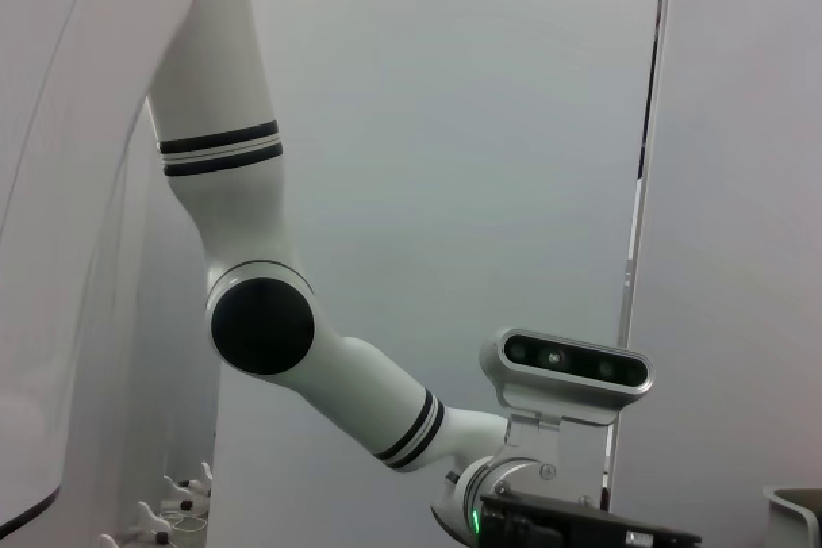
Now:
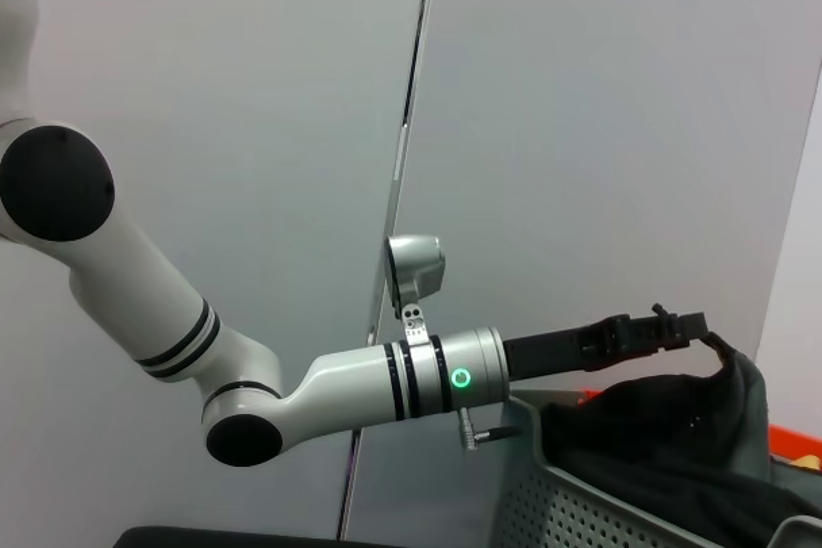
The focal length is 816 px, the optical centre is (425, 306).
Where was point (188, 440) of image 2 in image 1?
[435, 536]
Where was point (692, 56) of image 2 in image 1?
out of view
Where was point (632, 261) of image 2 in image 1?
out of view
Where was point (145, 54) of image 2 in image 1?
[387, 173]
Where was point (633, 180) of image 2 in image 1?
out of view
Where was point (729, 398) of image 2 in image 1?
out of view
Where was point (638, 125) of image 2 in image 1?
out of view
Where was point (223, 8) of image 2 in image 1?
[455, 123]
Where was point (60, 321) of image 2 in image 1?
[318, 421]
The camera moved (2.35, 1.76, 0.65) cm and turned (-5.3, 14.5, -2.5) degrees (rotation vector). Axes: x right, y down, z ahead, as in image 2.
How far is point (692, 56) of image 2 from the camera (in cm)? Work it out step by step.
Match in image 1: out of view, so can't triangulate
Estimated depth ≈ 78.7 cm
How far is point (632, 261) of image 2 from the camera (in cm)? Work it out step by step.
Match in image 1: out of view, so can't triangulate
Estimated depth ≈ 80.7 cm
